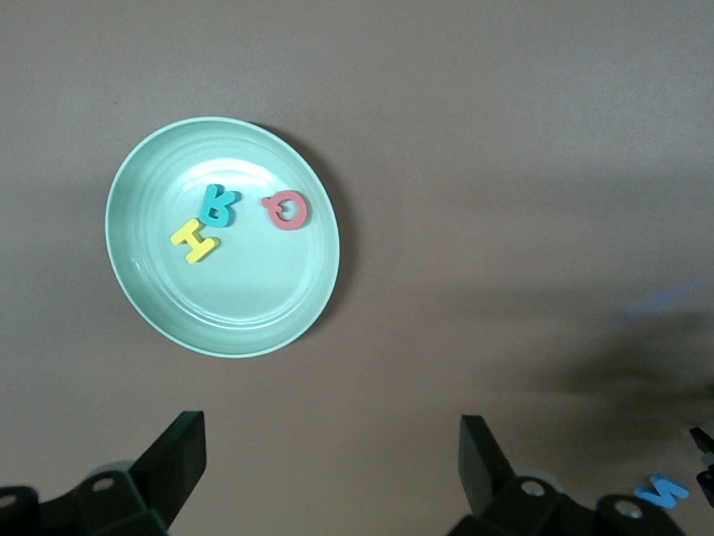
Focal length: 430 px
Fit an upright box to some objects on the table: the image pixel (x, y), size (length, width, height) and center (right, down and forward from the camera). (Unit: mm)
1. mint green plate: [264, 285]; [194, 192, 23]; [-112, -22, 366] mm

